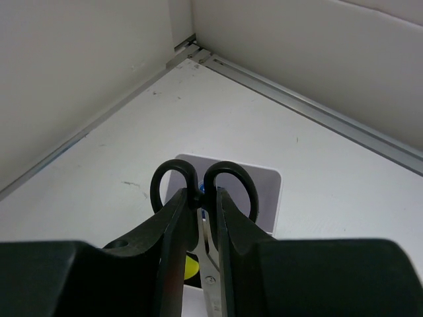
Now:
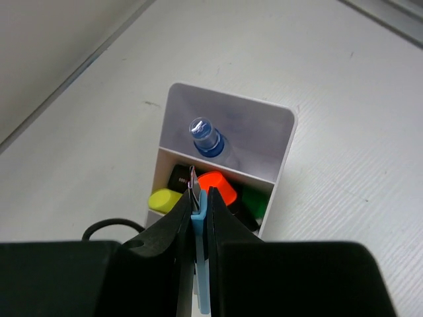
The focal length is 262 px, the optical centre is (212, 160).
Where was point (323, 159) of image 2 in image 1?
[293, 223]
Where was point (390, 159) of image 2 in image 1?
[345, 218]
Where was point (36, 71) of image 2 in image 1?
[9, 155]
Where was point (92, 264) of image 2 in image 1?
on the gripper
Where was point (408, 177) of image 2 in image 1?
[361, 232]
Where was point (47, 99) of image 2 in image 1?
[14, 183]
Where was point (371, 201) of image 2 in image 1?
hidden
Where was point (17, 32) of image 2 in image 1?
[2, 118]
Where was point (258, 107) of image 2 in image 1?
[250, 172]
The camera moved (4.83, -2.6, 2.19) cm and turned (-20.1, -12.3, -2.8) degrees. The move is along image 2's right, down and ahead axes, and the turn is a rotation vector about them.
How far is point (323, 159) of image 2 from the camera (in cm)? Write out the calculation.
Same point in image 1: (293, 223)
Lens distortion: small
With the camera's turn undone = (293, 223) rotated by (20.1, 12.3, 2.8) degrees = (356, 137)
Disparity in x = 356 − 323 = 33 px
Pixels from centre = 356 − 212 = 144 px
Depth = (focal length × move right − pixels from centre × move ahead) ÷ disparity = (262 × 4.83 − 144 × 2.19) ÷ 33 = (1265.46 − 315.36) ÷ 33 = 950.1 ÷ 33 = 28.8 cm
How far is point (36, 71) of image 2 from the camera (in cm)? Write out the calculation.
Same point in image 1: (9, 155)
Lens distortion: small
With the camera's turn undone = (9, 155) rotated by (20.1, 12.3, 2.8) degrees = (79, 57)
Disparity in x = 79 − 36 = 43 px
Pixels from centre = 79 − 212 = -133 px
Depth = (focal length × move right − pixels from centre × move ahead) ÷ disparity = (262 × 4.83 − (-133) × 2.19) ÷ 43 = (1265.46 − (-291.27)) ÷ 43 = 1556.73 ÷ 43 = 36.2 cm
